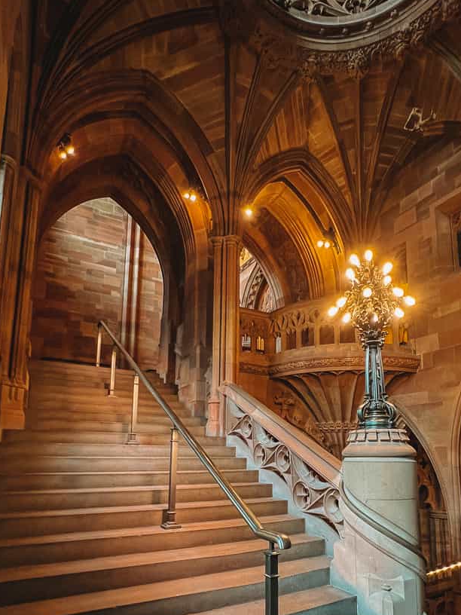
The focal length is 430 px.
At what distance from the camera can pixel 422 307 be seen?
747cm

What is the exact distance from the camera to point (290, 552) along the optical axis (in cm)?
313

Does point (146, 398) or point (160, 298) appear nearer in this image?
point (146, 398)

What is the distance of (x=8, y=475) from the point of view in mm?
3365

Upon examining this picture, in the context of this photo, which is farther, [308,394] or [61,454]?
[308,394]

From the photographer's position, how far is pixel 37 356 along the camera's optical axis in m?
10.2

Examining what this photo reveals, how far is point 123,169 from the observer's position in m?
9.36

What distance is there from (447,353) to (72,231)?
939 cm

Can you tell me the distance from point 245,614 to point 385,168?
8.33m

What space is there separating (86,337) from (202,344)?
4812 mm

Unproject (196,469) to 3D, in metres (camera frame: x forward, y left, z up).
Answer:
(4.23, 0.34, -1.66)

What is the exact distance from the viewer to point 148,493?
3538 millimetres

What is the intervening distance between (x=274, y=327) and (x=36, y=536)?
6.01m

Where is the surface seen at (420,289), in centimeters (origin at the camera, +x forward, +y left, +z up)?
(766, -347, 30)

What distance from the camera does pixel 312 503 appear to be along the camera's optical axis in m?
3.52

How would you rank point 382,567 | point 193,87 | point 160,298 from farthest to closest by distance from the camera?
point 160,298 > point 193,87 > point 382,567

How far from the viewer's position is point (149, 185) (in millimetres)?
9258

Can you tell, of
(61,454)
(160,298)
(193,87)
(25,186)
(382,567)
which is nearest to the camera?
(382,567)

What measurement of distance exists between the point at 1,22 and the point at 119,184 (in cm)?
648

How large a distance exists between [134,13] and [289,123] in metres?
3.02

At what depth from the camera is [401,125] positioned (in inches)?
321

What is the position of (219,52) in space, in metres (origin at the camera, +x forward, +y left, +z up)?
(7.35, 0.14, 3.95)

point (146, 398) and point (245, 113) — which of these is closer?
point (146, 398)
